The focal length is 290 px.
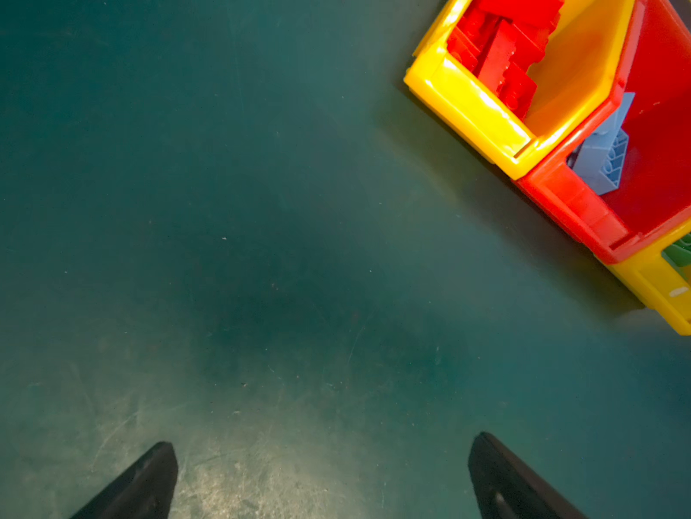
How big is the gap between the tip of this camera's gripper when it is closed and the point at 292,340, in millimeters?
96

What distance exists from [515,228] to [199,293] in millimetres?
270

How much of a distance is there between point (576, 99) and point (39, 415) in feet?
1.241

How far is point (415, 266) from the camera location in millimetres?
231

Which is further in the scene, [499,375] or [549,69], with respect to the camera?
[549,69]

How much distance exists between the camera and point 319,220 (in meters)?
0.205

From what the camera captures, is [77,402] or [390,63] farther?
[390,63]

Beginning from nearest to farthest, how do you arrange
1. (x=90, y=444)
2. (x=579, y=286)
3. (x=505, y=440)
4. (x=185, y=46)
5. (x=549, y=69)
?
1. (x=90, y=444)
2. (x=185, y=46)
3. (x=505, y=440)
4. (x=549, y=69)
5. (x=579, y=286)

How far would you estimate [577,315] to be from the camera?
29.8 centimetres

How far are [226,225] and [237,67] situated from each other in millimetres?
104

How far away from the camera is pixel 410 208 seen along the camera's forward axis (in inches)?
9.35

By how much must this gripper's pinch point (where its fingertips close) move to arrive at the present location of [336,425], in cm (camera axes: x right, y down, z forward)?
(0.3, 4.8, 9.6)

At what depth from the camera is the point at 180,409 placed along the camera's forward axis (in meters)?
0.153

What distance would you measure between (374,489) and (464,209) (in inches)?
8.35

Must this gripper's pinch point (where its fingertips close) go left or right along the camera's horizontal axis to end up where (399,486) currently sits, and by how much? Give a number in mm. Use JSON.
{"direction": "right", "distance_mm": 46}

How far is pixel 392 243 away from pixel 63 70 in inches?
8.91

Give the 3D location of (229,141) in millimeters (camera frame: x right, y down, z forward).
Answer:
(-77, -72, 187)

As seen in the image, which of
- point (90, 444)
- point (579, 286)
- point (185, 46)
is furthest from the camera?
point (579, 286)

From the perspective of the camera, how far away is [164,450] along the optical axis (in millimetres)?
78

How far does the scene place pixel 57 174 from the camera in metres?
0.146

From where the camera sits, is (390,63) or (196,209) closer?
(196,209)

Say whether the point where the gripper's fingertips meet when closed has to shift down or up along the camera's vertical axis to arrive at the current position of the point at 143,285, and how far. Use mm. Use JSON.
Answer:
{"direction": "up", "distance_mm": 41}

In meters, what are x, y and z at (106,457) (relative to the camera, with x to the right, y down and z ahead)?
(-0.124, 0.096, 0.136)

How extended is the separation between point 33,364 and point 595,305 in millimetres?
444

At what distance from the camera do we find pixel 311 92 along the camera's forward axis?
0.217 meters

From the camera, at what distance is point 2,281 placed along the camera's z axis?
130 mm

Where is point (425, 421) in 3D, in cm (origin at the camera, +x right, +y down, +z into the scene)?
(5.8, 11.1, 21.5)
